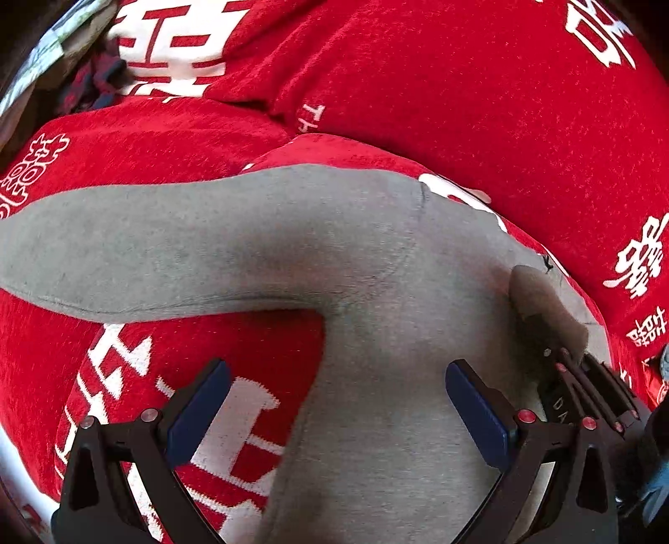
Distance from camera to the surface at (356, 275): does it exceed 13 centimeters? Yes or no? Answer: Yes
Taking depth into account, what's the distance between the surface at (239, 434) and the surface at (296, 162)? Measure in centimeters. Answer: Approx. 23.9 centimeters
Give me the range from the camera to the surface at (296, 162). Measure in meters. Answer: Approx. 0.239 meters
